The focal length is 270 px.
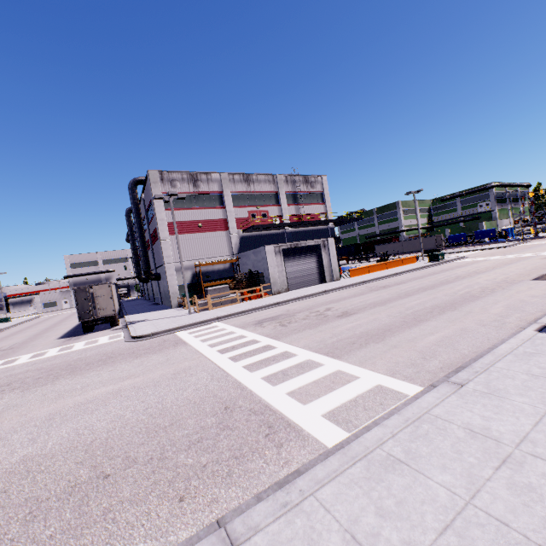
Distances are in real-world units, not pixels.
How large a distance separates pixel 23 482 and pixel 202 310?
18.2 metres

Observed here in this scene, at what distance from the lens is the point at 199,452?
520 centimetres

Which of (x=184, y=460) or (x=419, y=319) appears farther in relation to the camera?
(x=419, y=319)

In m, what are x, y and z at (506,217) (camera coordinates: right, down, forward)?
(63.89, -15.07, 74.75)

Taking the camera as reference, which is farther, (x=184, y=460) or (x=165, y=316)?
(x=165, y=316)

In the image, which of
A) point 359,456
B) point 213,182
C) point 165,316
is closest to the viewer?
point 359,456

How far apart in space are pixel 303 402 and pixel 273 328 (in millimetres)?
7728

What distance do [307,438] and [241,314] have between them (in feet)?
49.2

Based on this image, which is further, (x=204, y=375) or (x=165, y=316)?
(x=165, y=316)

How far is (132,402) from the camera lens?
7.94m

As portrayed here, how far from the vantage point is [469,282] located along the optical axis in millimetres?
18094

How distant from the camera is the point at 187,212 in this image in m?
30.9

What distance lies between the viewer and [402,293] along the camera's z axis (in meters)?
18.3

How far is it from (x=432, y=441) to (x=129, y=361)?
40.1 ft

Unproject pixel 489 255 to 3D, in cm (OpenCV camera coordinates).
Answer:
(2728, -221, 3444)

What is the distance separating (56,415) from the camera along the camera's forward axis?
7906 millimetres

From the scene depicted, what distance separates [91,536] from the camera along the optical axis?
378 centimetres

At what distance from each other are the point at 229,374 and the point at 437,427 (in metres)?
6.03

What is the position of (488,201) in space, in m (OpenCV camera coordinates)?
(57.21, -18.92, 72.50)

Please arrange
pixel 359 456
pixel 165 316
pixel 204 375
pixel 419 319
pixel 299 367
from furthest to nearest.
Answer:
pixel 165 316, pixel 419 319, pixel 204 375, pixel 299 367, pixel 359 456

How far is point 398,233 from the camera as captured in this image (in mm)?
78688

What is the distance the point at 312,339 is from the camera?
36.9 feet

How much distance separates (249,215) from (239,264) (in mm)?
6666
